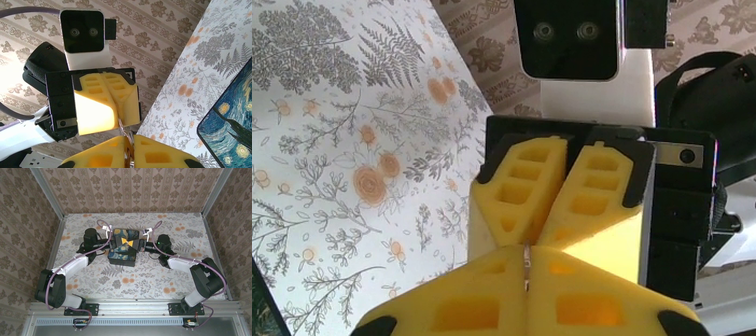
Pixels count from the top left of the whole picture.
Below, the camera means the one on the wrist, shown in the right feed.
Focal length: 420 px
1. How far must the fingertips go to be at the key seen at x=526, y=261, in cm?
1.3 cm.
